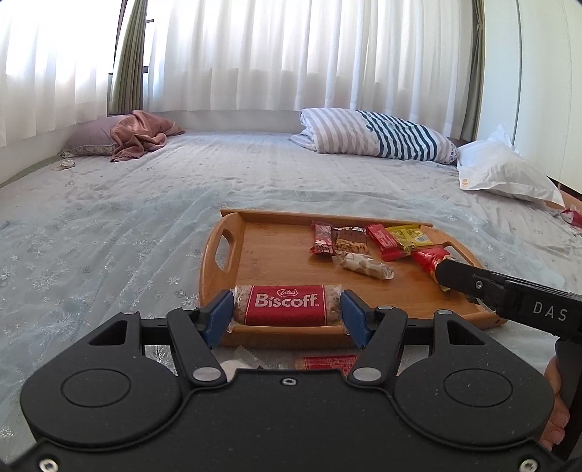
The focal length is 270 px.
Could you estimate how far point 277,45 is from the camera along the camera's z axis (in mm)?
1368

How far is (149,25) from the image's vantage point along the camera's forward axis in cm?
116.5

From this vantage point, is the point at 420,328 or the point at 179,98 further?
the point at 179,98

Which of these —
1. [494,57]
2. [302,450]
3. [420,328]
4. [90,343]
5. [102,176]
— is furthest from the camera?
[494,57]

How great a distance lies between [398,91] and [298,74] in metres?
0.677

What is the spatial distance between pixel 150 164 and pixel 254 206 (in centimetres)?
51.3

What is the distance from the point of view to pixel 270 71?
144.6 cm

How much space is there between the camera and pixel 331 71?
1450 mm

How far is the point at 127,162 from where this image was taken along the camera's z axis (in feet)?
2.634

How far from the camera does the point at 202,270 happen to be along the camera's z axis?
26.8 cm

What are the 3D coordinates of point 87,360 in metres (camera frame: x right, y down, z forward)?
(-0.055, 0.034, 0.053)

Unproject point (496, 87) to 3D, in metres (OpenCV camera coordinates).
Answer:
(1.343, -0.956, 1.199)

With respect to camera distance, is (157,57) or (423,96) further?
(423,96)

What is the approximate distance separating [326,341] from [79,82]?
4.755ft

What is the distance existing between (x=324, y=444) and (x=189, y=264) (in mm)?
321

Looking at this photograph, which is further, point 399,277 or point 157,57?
point 157,57

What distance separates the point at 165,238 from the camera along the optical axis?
36.2cm

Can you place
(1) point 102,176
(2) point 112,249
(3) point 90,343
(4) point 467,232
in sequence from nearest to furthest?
(3) point 90,343 → (2) point 112,249 → (4) point 467,232 → (1) point 102,176

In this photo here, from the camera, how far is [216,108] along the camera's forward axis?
1512 millimetres

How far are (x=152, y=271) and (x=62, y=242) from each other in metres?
0.207

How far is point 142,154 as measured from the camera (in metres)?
0.923

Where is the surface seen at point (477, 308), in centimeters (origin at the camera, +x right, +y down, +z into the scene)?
(24.1, 9.6, 28.5)

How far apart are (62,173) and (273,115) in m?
1.245
